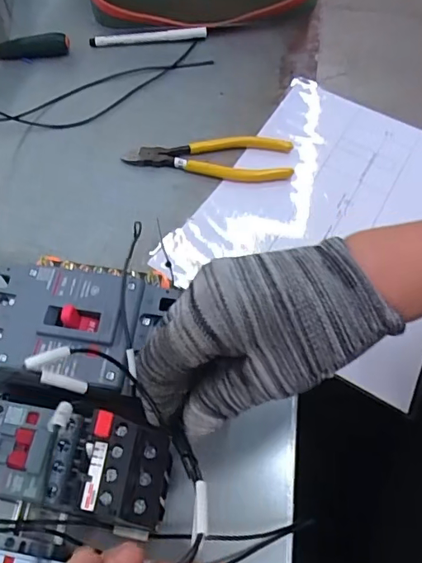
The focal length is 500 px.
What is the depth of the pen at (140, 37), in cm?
61.4
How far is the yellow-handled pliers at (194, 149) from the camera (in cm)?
49.5
